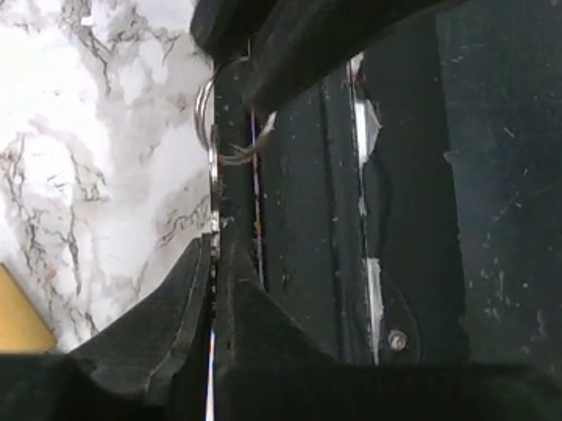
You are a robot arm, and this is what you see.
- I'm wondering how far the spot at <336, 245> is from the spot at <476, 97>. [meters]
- 0.139 m
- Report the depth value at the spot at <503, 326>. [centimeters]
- 38.8 cm
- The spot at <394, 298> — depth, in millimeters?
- 369 mm
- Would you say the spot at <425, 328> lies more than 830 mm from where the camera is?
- No
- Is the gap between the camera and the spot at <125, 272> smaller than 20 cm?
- No
